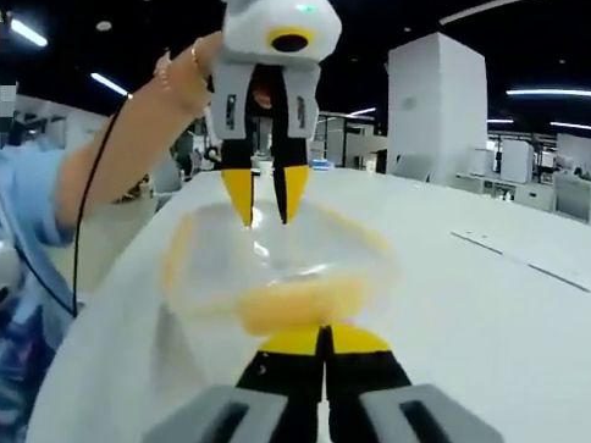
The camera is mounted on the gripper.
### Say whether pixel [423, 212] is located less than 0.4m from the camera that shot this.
No

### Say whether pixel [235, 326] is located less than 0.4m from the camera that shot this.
Yes

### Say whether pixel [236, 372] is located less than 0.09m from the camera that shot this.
No

